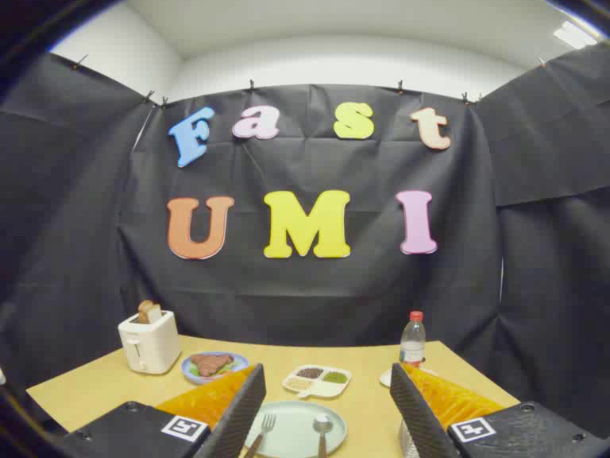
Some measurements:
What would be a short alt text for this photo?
Gripper facing a table set with food

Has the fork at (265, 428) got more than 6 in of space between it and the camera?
yes

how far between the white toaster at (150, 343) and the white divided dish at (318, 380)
Roughly 18.2 in in a straight line.

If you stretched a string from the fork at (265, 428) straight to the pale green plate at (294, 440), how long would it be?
It's about 2.6 in.

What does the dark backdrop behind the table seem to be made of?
It seems to be made of black fabric, with visible creases and folds.

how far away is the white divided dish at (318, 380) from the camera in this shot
It's roughly 21.6 in from the lens.

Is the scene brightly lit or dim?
Brightly lit

